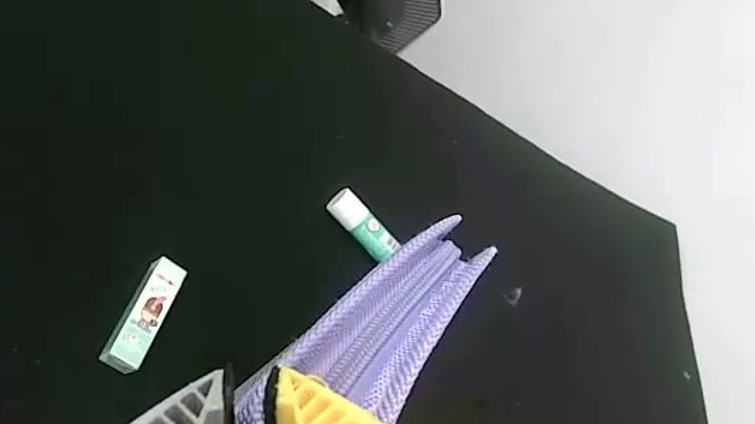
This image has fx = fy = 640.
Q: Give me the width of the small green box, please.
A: 20 mm.
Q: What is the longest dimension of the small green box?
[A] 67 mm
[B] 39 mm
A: A
